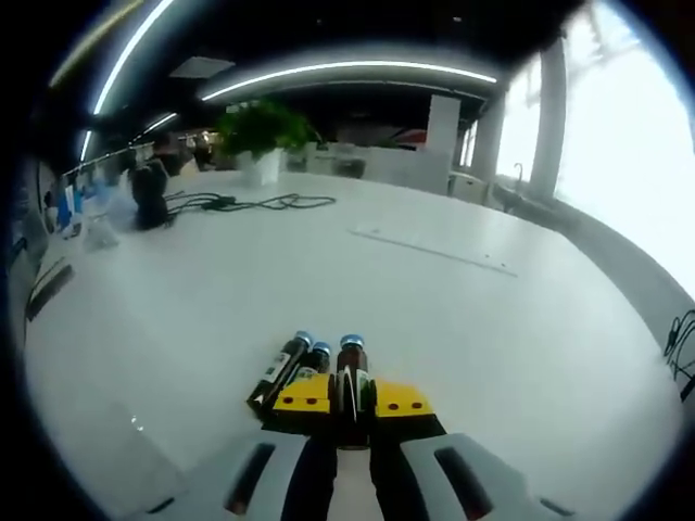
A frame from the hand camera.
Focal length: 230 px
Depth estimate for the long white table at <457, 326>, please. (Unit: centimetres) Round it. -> roughly 20 cm
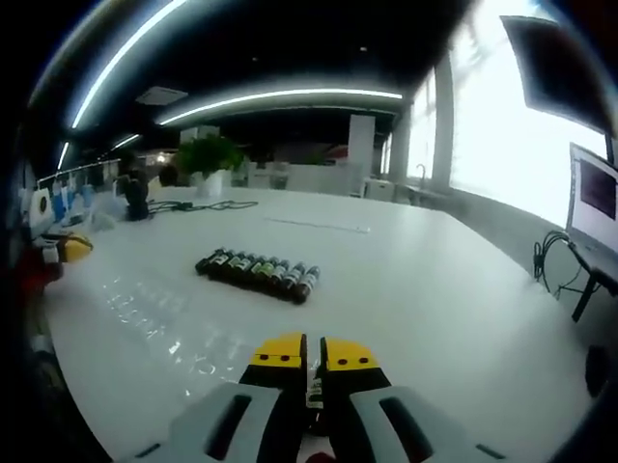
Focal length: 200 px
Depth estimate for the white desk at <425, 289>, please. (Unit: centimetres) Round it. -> roughly 26 cm
